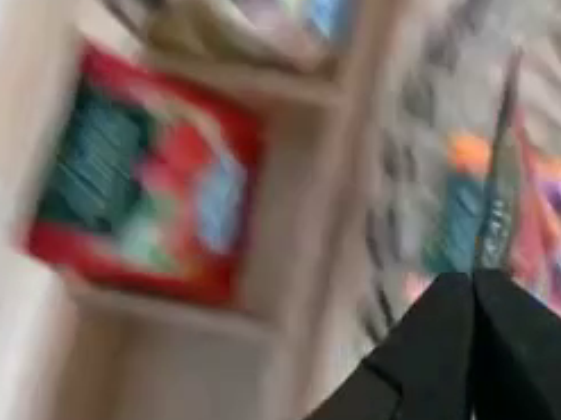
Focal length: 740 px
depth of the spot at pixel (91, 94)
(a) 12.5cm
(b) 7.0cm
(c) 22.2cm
c
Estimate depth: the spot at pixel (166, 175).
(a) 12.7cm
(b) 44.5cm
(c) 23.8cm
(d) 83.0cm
c
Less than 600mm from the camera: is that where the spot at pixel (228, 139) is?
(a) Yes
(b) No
a
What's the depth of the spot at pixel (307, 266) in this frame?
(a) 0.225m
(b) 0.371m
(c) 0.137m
a
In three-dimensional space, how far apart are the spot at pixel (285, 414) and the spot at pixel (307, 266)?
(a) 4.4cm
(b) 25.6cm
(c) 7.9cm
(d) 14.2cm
a
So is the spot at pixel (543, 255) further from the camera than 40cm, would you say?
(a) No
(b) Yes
a
